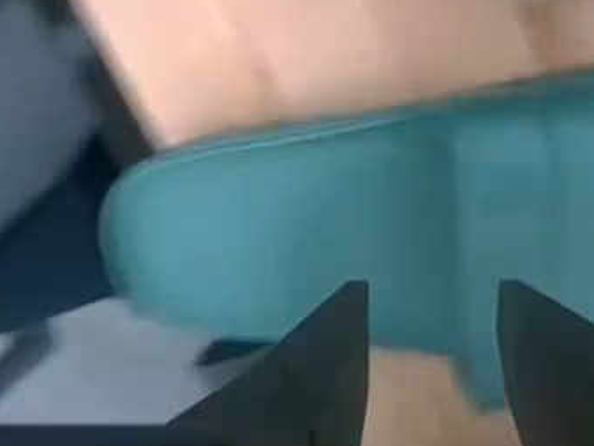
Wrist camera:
<question>Give me the depth of the surface at (x=416, y=113).</question>
<answer>About 193 millimetres</answer>
<question>Does the surface at (x=573, y=383) or the surface at (x=89, y=78) sit farther from the camera?</question>
<answer>The surface at (x=89, y=78)</answer>
<question>I'm checking: the surface at (x=494, y=390) further than 110 millimetres from the camera?</question>
<answer>Yes</answer>
<question>which of the surface at (x=519, y=74) and the surface at (x=212, y=191) does the camera see from farther away</question>
<answer>The surface at (x=212, y=191)</answer>
<question>Estimate how far from the lens the surface at (x=522, y=136) is.</question>
<answer>About 138 millimetres</answer>
